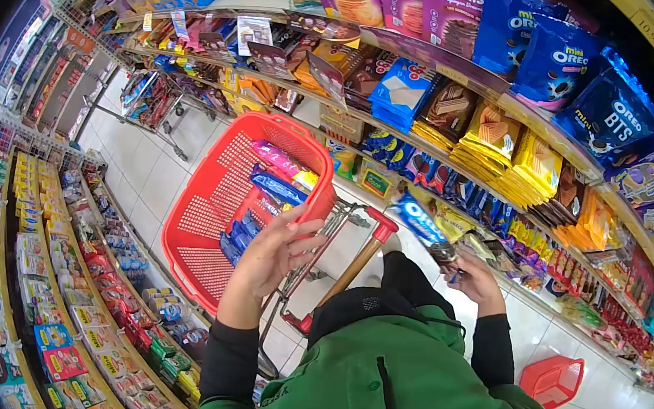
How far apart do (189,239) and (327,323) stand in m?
0.398

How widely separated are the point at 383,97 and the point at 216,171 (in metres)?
0.402

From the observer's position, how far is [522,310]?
87.8 centimetres

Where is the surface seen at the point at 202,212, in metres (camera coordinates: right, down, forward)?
(-0.310, 0.017, 0.578)

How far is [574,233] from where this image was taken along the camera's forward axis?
12.47 inches

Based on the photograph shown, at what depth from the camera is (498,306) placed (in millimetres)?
330

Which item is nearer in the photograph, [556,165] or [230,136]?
[556,165]

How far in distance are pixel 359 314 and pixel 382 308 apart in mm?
37

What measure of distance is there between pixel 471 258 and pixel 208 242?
0.609 metres

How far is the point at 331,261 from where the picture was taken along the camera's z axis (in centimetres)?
111.9

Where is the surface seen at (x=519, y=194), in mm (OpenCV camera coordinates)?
(366, -26, 386)

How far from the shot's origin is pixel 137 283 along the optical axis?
113.1cm

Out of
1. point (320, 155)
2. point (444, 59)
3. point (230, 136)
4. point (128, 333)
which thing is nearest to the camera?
point (444, 59)

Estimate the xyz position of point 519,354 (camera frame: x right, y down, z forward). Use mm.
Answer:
(980, 765, 859)

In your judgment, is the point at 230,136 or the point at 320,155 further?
the point at 230,136

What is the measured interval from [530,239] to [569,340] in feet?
2.973

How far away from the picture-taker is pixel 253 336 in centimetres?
28.1

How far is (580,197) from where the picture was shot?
30.4 cm

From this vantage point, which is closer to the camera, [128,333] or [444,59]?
[444,59]

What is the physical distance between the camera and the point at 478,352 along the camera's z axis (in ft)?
1.056

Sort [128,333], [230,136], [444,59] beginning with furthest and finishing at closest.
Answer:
[128,333] > [230,136] > [444,59]

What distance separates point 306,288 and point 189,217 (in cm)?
63.8

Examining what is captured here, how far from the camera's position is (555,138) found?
0.803 ft
